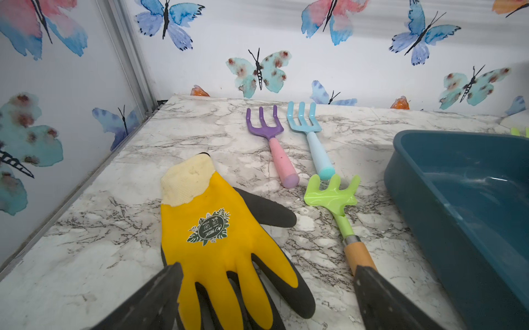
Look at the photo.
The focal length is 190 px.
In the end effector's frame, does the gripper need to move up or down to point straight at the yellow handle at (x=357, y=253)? Down.
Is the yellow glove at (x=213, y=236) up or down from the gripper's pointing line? Down.
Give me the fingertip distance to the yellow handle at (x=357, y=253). About 13 cm.
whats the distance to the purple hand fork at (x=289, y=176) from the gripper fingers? About 17 cm.
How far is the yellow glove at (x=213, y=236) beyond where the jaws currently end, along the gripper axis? About 7 cm.
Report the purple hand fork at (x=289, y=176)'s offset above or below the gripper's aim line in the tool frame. 4 cm down.
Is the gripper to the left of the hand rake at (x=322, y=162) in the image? Yes.
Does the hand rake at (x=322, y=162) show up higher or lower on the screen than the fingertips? Higher.
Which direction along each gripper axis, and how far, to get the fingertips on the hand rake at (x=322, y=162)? 9 cm right, then 3 cm down, then 20 cm forward.
